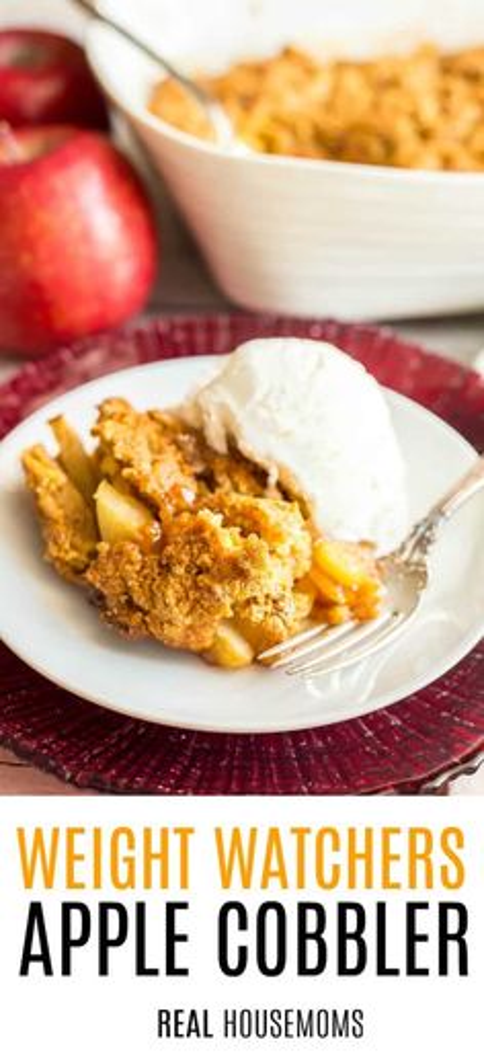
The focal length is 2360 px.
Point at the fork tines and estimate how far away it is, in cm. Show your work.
Position in the image: (331, 645)
Edge pixels: (261, 661), (400, 622)
Apparent size = sqrt((400 - 261)^2 + (661 - 622)^2) = 144 px
True size ≈ 4.8 cm
Depth = focal length * true size / apparent size = 2360 * 4.8 / 144 = 78.7 cm
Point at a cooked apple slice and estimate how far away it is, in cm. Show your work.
Position in the image: (74, 458)
Edge pixels: (56, 417), (91, 501)
Apparent size = sqrt((91 - 56)^2 + (501 - 417)^2) = 91 px
True size ≈ 3.2 cm
Depth = focal length * true size / apparent size = 2360 * 3.2 / 91 = 83.0 cm
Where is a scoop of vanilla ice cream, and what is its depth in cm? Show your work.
Position in the image: (310, 434)
Edge pixels: (228, 358), (407, 520)
Apparent size = sqrt((407 - 228)^2 + (520 - 358)^2) = 241 px
True size ≈ 8.3 cm
Depth = focal length * true size / apparent size = 2360 * 8.3 / 241 = 81.3 cm
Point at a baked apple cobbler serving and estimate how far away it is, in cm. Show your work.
Position in the image: (228, 503)
Edge pixels: (48, 553), (400, 458)
Apparent size = sqrt((400 - 48)^2 + (553 - 458)^2) = 365 px
True size ≈ 12.5 cm
Depth = focal length * true size / apparent size = 2360 * 12.5 / 365 = 80.8 cm
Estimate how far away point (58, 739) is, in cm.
77.2
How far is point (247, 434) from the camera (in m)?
0.81
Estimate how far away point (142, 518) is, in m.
0.80
